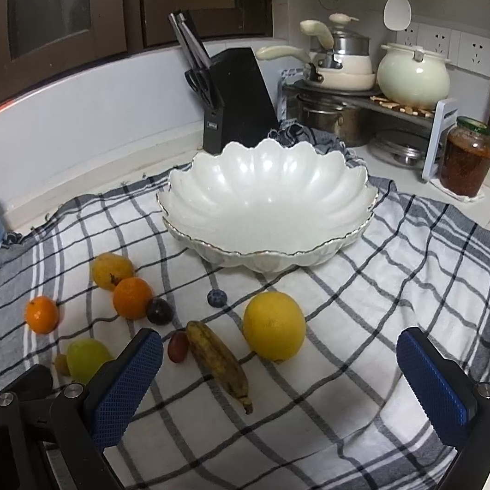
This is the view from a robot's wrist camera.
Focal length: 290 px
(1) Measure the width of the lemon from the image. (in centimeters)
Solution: 5.4
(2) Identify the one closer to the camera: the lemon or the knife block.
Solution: lemon
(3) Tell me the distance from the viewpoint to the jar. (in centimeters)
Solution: 42.0
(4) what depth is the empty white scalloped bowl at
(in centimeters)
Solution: 38.5
